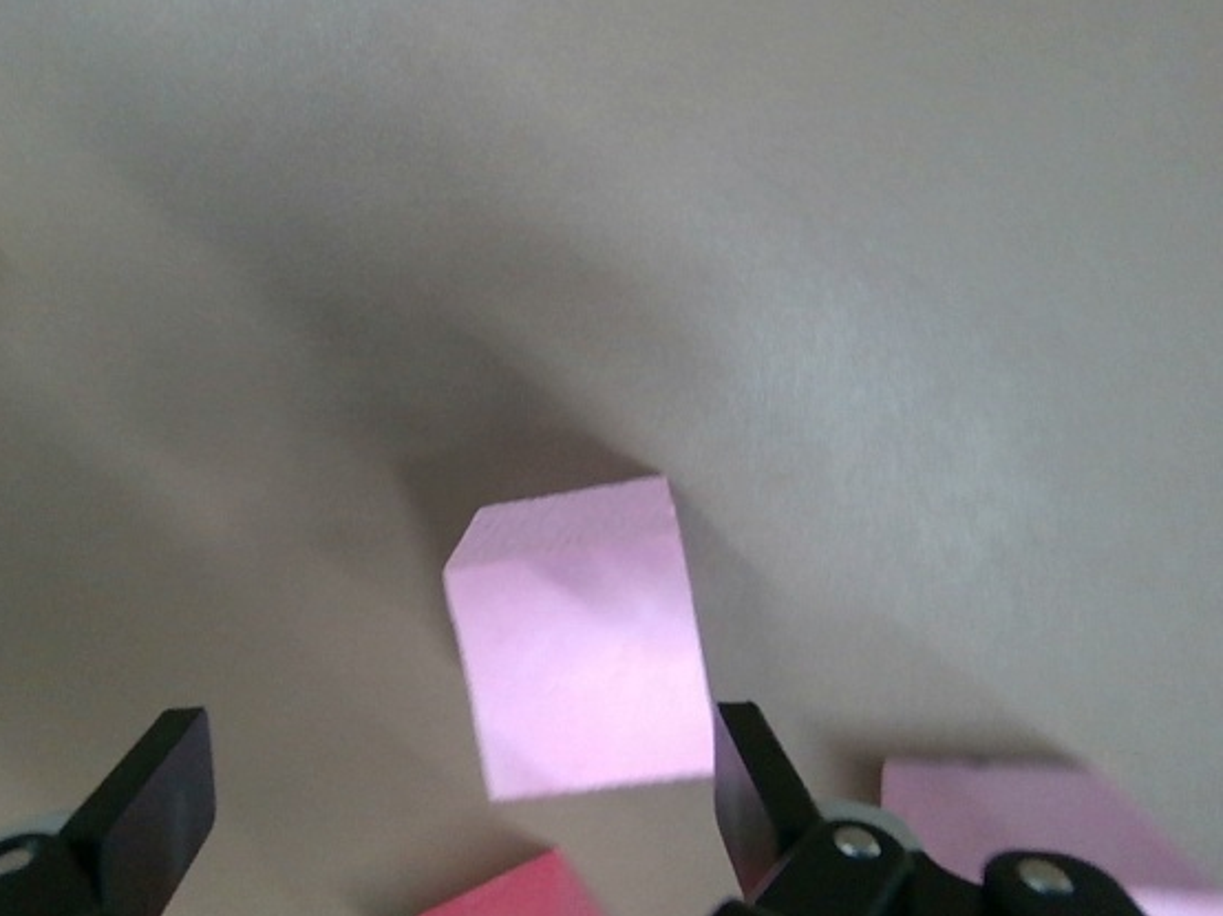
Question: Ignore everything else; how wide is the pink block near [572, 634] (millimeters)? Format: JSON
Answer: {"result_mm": 59}

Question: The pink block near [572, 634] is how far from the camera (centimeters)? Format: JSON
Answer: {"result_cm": 21}

